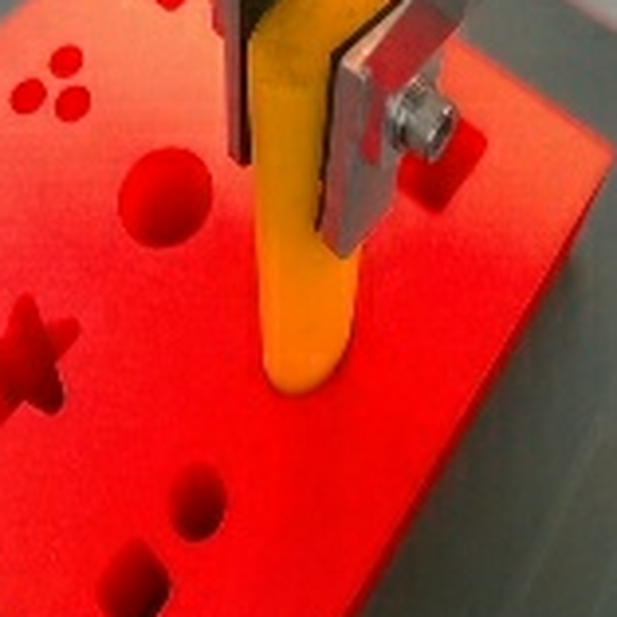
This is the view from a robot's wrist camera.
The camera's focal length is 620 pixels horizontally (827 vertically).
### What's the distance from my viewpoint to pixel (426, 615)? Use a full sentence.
From where the picture was taken, pixel (426, 615) is about 21.5 centimetres away.

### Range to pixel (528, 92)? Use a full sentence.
Measured from the camera, pixel (528, 92) is 24.5 centimetres away.

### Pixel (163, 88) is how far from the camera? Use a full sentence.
From the viewpoint of this photo, pixel (163, 88) is 24.4 centimetres away.

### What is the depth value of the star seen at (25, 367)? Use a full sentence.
The star seen at (25, 367) is at a depth of 21.2 centimetres.

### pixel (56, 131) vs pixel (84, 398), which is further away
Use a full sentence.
Of pixel (56, 131) and pixel (84, 398), the one sitting further away is pixel (56, 131).

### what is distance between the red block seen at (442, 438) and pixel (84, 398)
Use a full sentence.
distance from the red block seen at (442, 438) to pixel (84, 398) is roughly 11.1 centimetres

